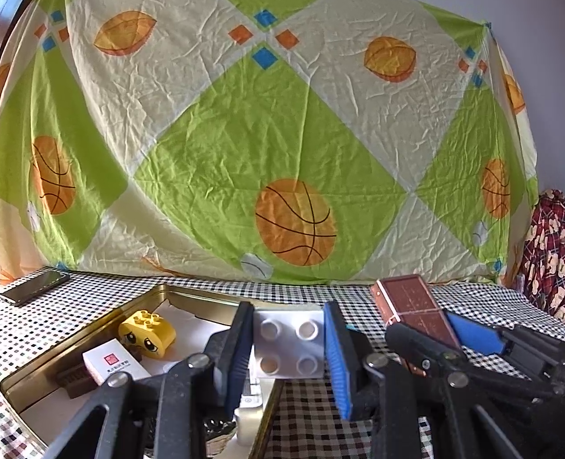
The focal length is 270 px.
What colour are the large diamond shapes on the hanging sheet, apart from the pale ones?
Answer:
Lime green
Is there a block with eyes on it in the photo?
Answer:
Yes
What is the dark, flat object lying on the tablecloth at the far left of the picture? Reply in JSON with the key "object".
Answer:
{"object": "smartphone"}
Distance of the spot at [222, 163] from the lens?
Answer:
The depth is 46.2 cm.
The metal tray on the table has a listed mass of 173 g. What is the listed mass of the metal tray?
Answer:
173 g
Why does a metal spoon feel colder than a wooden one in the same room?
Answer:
Metal conducts heat away from your hand faster than wood does.
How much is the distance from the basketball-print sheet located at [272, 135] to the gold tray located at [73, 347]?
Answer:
It comes to 43.5 cm.
